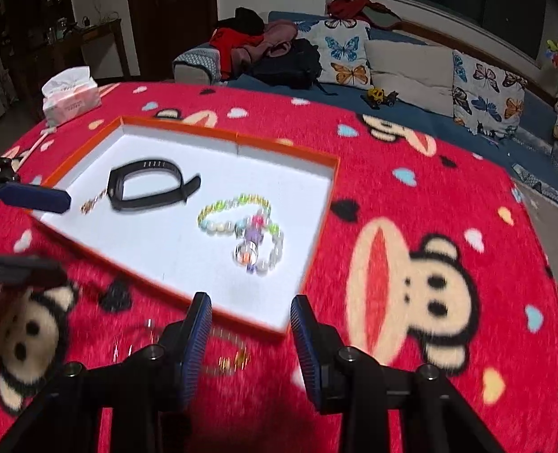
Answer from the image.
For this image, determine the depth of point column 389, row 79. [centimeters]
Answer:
137.2
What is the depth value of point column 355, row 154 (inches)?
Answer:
13.2
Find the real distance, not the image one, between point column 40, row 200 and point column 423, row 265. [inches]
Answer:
12.6
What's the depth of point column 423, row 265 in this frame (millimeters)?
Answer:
233
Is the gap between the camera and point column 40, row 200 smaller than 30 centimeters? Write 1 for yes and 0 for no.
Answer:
1
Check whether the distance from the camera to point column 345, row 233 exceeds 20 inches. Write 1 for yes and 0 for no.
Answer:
0
